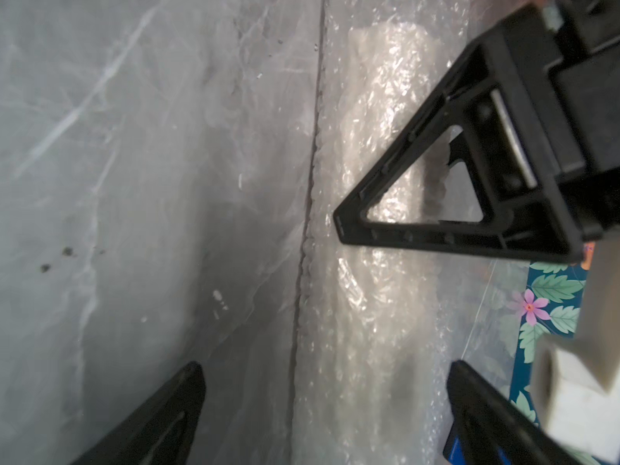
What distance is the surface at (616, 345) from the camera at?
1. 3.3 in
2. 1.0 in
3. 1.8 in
1
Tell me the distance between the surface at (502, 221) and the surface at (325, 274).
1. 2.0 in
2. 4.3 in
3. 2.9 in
3
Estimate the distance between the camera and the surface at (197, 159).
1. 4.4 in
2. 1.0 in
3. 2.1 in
1
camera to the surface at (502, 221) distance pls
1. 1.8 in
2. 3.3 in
2
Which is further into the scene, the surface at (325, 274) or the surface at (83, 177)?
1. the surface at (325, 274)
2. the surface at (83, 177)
1
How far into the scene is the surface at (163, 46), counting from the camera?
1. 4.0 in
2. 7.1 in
1
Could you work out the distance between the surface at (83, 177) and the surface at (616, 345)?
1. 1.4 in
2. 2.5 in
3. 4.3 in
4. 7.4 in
4
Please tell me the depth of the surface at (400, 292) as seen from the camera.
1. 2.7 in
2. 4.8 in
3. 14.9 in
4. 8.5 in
2
